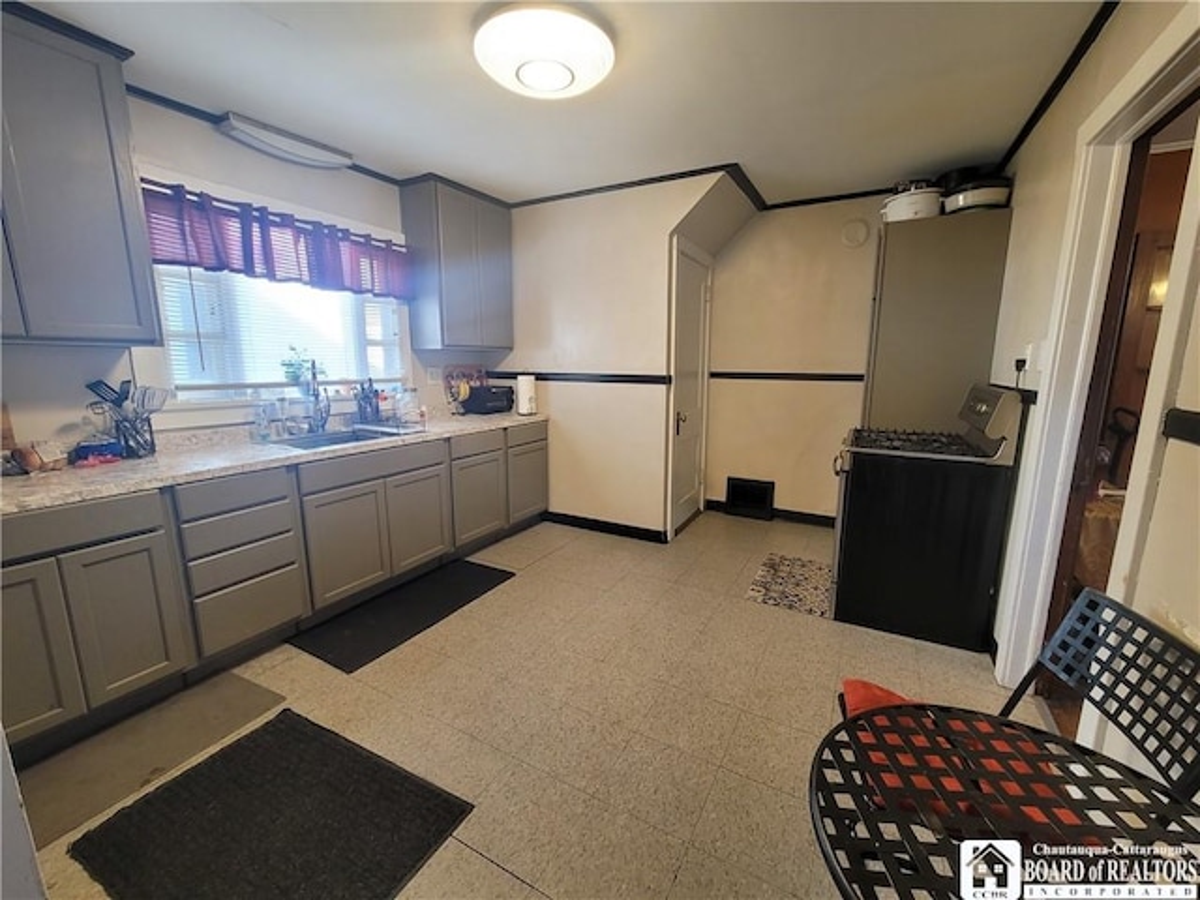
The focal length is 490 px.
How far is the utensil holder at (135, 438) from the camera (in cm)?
212.4
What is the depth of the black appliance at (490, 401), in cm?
377.3
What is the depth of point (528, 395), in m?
3.86
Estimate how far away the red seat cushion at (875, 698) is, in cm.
129.8
